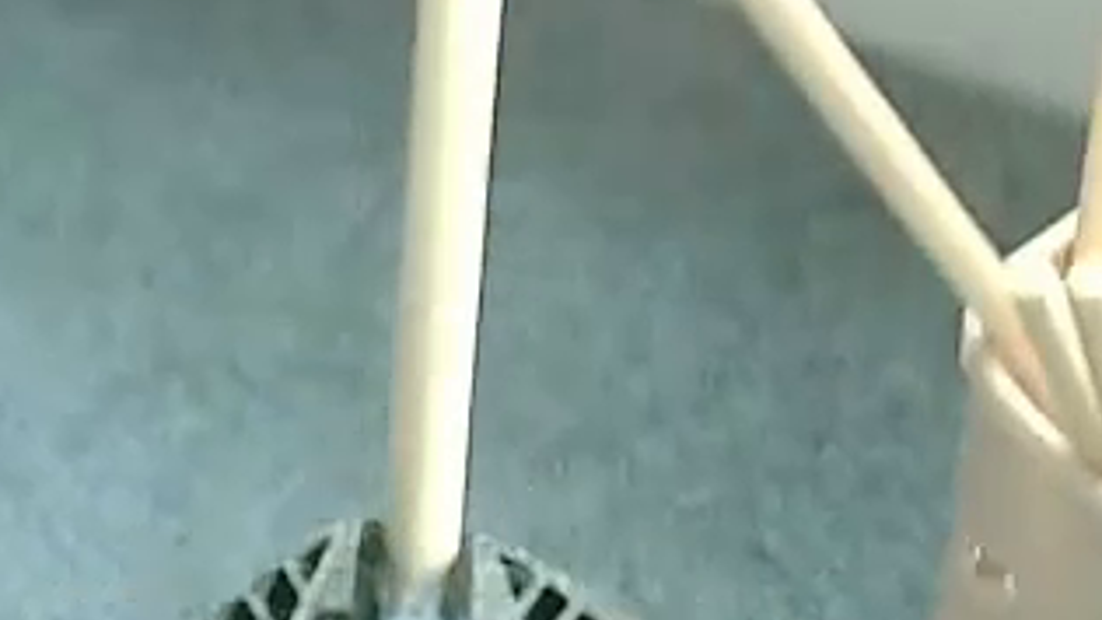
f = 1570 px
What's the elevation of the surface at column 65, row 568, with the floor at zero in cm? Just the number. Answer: 0.0
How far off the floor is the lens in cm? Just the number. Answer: 29.4
